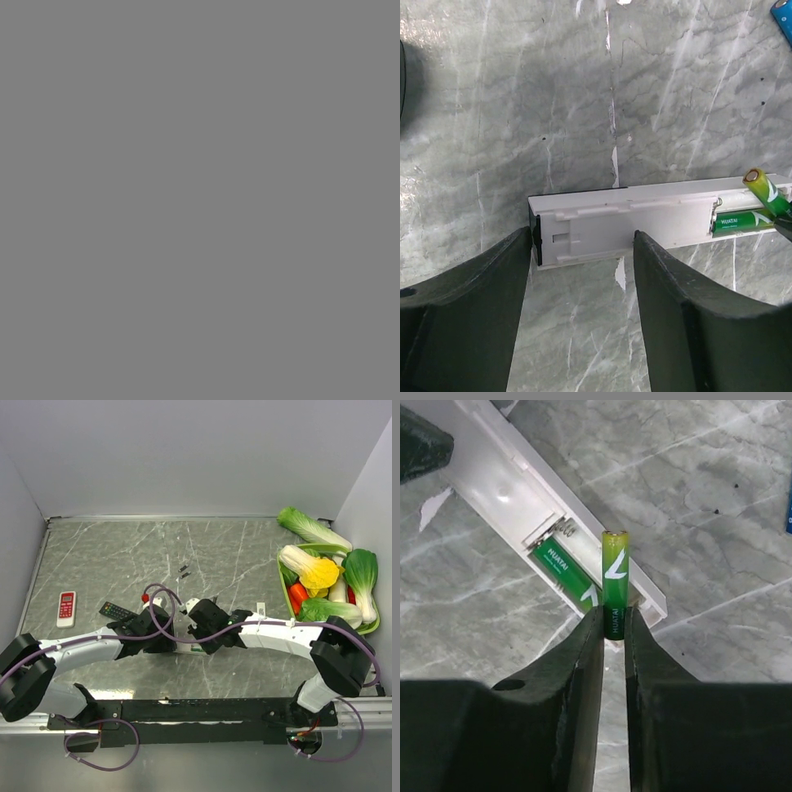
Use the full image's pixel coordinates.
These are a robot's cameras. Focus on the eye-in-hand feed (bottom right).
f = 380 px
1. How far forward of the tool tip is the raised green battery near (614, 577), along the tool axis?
0.6 cm.
